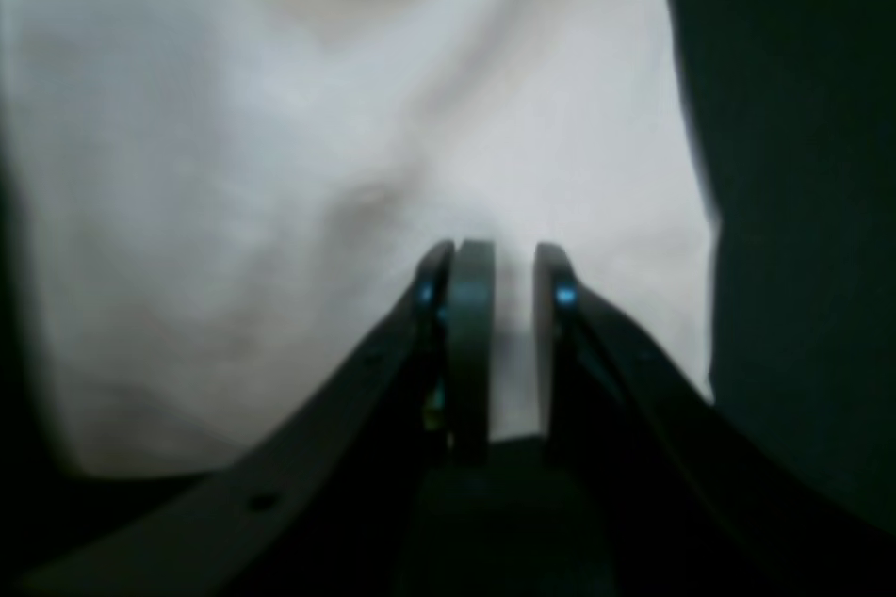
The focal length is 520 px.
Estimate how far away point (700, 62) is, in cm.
15.1
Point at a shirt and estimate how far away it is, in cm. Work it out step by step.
Pixel: (232, 217)
Endpoints: (11, 231), (707, 198)
Size in the image = sqrt((707 - 11)^2 + (231 - 198)^2) = 697 px
True size: about 23.0 cm
Distance from the camera = focal length * true size / size in the image = 520 * 23.0 / 697 = 17.2 cm
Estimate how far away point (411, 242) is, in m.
0.17
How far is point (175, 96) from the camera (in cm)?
16.3
